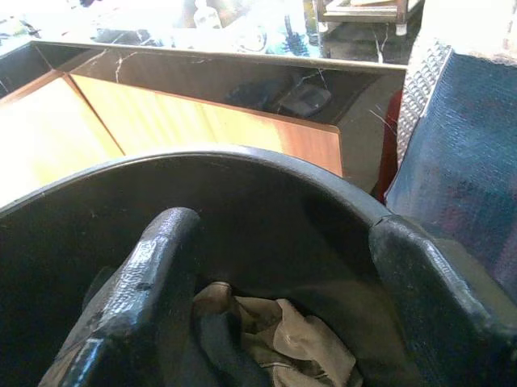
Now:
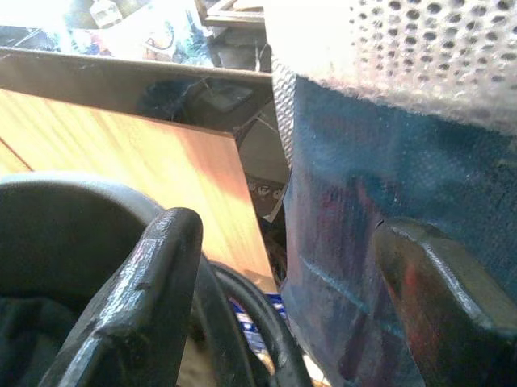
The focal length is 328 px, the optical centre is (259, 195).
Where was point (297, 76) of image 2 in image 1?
[455, 57]
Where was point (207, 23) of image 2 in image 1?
[324, 19]
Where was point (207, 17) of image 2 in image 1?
[325, 13]
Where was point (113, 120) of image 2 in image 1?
[215, 113]
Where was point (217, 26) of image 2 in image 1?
[334, 21]
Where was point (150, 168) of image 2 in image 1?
hidden
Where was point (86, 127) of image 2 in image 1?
[187, 120]
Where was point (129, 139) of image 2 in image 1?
[227, 132]
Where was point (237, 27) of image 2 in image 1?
[355, 21]
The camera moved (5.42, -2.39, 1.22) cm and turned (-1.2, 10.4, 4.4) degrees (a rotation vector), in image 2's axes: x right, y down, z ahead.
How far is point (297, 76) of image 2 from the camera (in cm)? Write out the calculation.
Same point in image 1: (455, 57)
Lens distortion: small
Without the rotation = (455, 57) rotated by (1.2, -10.4, -4.4) degrees = (373, 49)
Shift in x = 373 - 297 = 76 px
Pixels from centre = 373 - 259 = 114 px
Depth = (focal length * move right - pixels from centre * move ahead) / shift = (328 * 5.42 - 114 * 1.22) / 76 = (1777.76 - 139.08) / 76 = 1638.68 / 76 = 21.6 cm
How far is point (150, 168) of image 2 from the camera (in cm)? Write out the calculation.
Same point in image 1: hidden, so can't triangulate
Depth by eye ~ 65.7 cm
